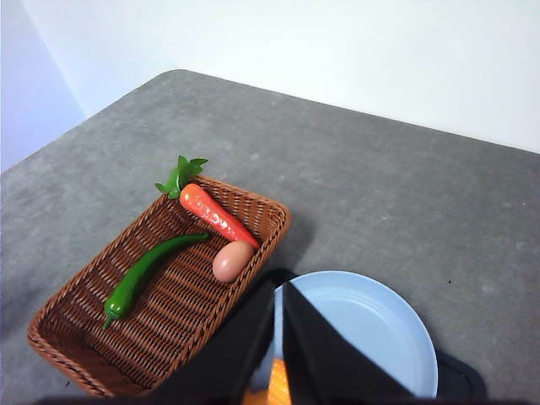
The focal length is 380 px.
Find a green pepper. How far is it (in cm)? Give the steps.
Position in the image: (144, 273)
Edge pixels: (104, 312), (188, 234)
Span in the image = √((188 - 104)² + (312 - 234)²) = 115 px
Actual span ≈ 14.2 cm
Depth = focal length · actual span / span in the image = 380 · 14.2 / 115 = 46.9 cm
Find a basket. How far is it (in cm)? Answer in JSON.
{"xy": [77, 346], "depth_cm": 44.6}
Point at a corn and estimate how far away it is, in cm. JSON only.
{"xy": [278, 393], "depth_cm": 36.5}
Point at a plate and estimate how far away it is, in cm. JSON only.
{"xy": [371, 330], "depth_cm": 42.6}
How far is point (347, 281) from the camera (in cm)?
45.2
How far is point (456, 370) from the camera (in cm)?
39.2
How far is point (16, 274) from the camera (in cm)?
56.6
